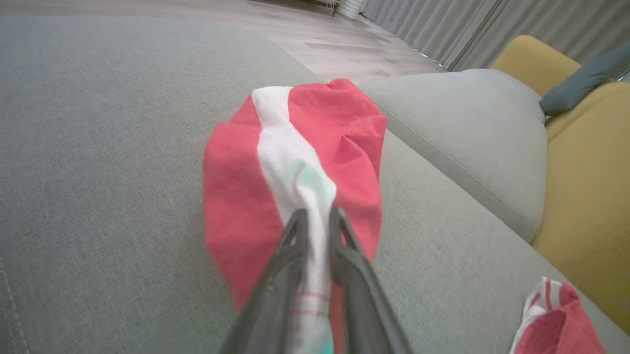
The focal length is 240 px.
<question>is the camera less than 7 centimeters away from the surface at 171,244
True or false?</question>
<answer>false</answer>
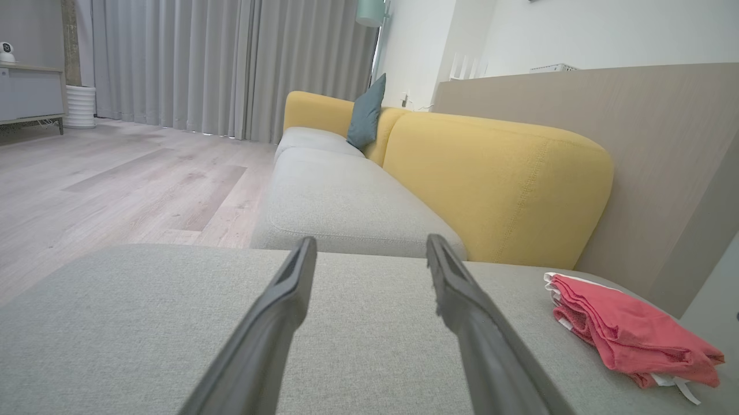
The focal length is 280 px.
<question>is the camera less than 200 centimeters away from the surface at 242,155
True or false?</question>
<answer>false</answer>
